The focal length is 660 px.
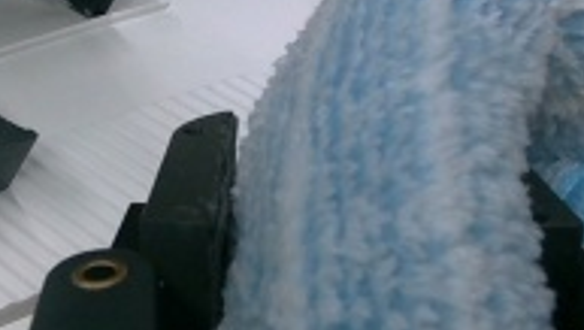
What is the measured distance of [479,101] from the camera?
0.073m

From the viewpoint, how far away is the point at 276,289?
0.229 ft

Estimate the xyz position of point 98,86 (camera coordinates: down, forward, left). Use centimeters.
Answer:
(-2.0, 16.6, 5.0)

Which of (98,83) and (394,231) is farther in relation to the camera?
(98,83)

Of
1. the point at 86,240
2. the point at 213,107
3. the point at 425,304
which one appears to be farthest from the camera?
the point at 213,107

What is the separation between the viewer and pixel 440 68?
0.074m

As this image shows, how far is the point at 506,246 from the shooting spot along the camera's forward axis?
2.65 inches

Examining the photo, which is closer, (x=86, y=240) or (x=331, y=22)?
(x=331, y=22)

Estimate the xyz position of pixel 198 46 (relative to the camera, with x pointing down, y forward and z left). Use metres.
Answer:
(-0.032, 0.175, 0.025)

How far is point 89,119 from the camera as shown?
15.9cm

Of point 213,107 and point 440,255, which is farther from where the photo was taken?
point 213,107

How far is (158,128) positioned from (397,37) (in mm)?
91

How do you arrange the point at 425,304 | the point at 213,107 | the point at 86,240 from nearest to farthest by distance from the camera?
the point at 425,304 < the point at 86,240 < the point at 213,107

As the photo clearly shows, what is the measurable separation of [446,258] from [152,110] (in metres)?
0.110

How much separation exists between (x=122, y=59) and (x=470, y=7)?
0.377 feet

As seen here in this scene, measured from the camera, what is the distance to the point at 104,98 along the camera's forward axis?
163 mm

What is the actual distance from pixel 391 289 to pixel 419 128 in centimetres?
1.8

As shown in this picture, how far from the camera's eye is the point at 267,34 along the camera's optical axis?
0.178 meters

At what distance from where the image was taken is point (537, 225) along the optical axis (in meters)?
0.075

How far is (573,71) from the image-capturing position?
0.289 ft

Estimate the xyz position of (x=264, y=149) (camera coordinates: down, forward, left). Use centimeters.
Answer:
(-0.2, 8.0, 0.3)

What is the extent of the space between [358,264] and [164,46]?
0.123m

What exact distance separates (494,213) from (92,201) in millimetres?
98
